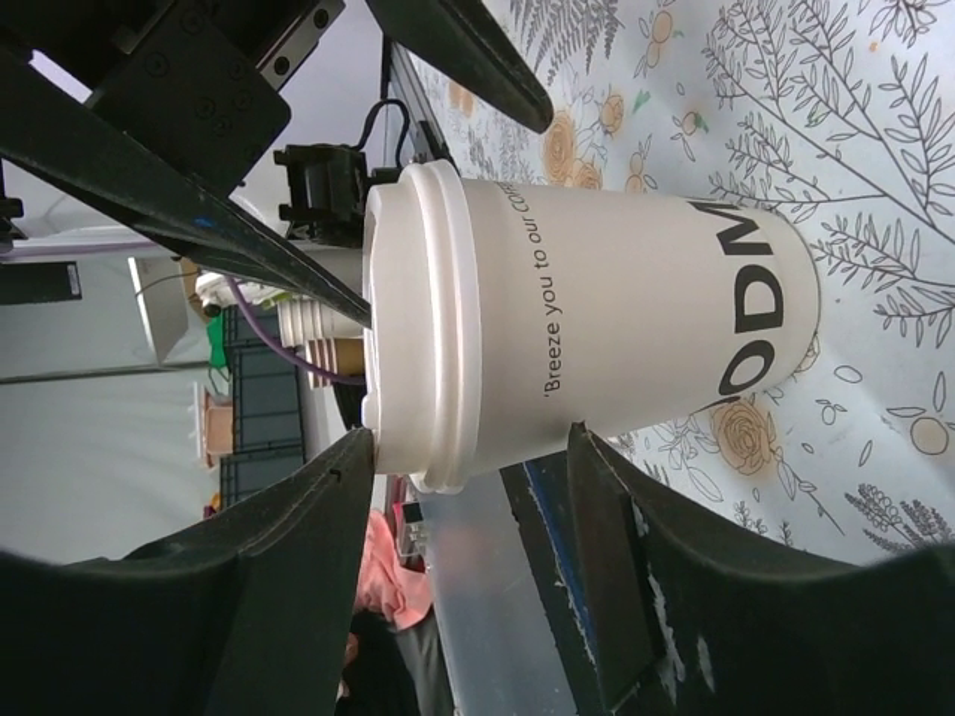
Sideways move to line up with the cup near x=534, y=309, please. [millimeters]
Right by 14 mm

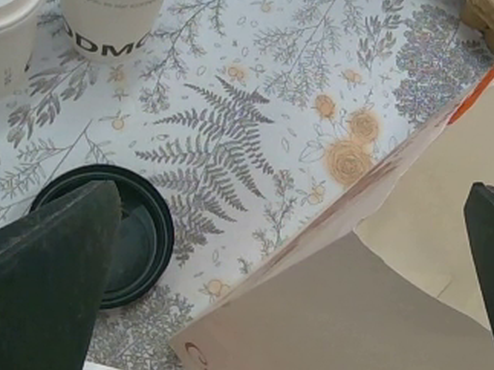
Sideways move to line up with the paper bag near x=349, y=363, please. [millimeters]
Right by 21 mm

